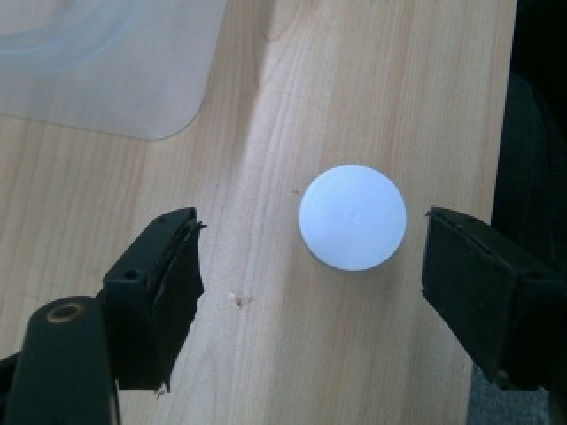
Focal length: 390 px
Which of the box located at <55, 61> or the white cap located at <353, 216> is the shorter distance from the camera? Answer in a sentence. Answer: Between the white cap located at <353, 216> and the box located at <55, 61>, the nearer to the camera turns out to be the box.
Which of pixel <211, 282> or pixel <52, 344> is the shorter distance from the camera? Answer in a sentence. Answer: Between pixel <52, 344> and pixel <211, 282>, the nearer to the camera turns out to be pixel <52, 344>.
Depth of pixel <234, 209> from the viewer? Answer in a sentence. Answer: The camera depth at pixel <234, 209> is 203 millimeters.
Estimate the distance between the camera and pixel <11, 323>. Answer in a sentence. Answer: The distance between the lens and pixel <11, 323> is 203 millimeters.
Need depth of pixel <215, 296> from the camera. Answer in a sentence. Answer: In this image, the depth of pixel <215, 296> is roughly 197 millimeters.
